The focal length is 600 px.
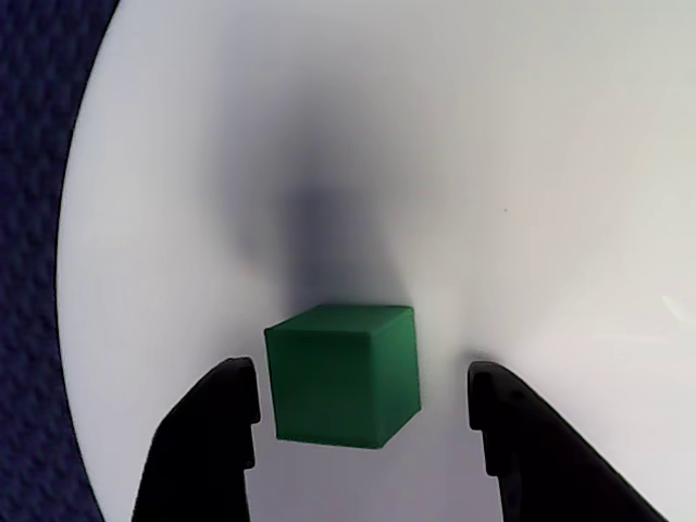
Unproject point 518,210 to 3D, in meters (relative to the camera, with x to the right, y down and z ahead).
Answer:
(0.022, -0.008, 0.104)

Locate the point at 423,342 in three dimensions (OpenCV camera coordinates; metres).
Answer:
(0.006, 0.016, 0.114)

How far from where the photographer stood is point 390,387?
10.3 centimetres

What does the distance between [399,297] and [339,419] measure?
0.027m

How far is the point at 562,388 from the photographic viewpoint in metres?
0.107

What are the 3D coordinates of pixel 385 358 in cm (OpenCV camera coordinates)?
(-0.1, 1.7, 10.1)

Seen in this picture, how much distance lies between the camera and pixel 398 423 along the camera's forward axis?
106 millimetres

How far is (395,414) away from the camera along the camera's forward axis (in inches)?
4.13

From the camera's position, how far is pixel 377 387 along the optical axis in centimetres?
9.9

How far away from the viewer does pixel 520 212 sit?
0.104 metres

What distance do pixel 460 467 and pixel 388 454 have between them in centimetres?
1.6

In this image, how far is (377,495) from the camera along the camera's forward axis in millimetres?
123

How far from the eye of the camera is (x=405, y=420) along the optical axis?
109mm

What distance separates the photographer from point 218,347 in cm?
12.6
